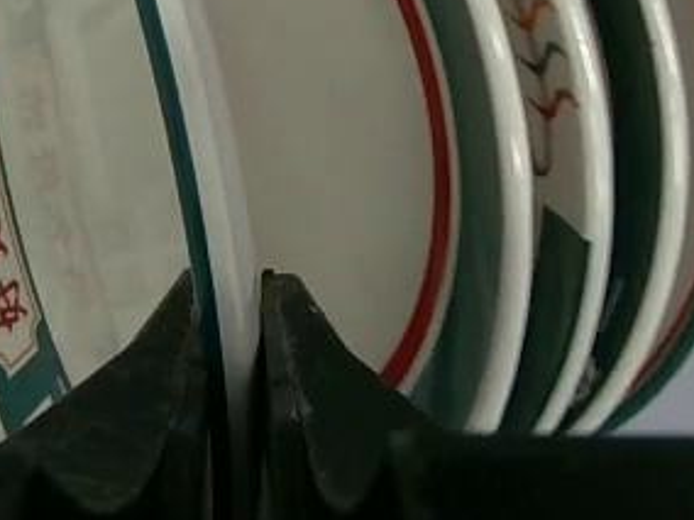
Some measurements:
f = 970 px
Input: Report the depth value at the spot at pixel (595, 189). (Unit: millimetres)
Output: 158 mm.
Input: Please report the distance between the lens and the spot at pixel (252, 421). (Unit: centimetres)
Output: 11.5 cm.
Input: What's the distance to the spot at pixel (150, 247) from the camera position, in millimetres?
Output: 212 mm.
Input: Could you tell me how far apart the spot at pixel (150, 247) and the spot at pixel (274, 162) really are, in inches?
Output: 1.5 in.
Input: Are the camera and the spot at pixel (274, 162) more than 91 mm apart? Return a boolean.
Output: True
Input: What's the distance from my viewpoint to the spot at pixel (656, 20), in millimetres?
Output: 164 mm.
